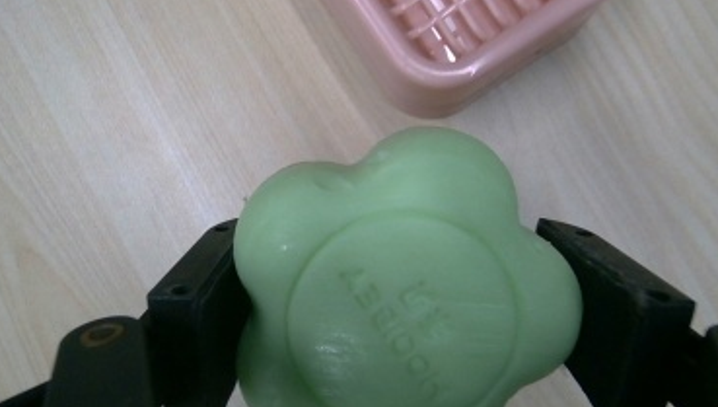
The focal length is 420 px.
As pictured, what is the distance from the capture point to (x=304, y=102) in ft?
0.53

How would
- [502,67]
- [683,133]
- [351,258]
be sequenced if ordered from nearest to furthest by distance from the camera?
[351,258] < [502,67] < [683,133]

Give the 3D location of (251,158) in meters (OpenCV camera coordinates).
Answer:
(-0.041, -0.017, 0.161)

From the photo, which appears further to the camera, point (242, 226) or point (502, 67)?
point (502, 67)

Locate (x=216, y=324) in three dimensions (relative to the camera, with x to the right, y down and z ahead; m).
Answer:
(-0.024, 0.020, 0.069)

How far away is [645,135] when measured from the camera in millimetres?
156

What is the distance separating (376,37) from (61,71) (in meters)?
0.13

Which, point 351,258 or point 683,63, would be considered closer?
point 351,258

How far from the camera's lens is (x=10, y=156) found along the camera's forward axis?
164 millimetres

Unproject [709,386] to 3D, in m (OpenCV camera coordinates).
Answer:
(0.049, 0.026, 0.059)

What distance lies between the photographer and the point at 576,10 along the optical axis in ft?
0.42

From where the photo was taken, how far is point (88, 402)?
50mm

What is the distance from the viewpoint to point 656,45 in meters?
0.16

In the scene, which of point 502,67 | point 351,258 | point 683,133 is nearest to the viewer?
point 351,258

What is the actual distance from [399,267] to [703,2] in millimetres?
171

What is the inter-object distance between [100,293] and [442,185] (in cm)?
15.3

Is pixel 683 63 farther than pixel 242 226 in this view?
Yes

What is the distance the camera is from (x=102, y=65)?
16.4 centimetres

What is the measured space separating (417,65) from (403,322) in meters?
0.09

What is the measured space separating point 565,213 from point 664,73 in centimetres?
6.3

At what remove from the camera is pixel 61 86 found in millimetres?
165

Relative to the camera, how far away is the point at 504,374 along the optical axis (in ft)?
0.23

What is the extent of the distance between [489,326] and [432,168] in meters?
0.03
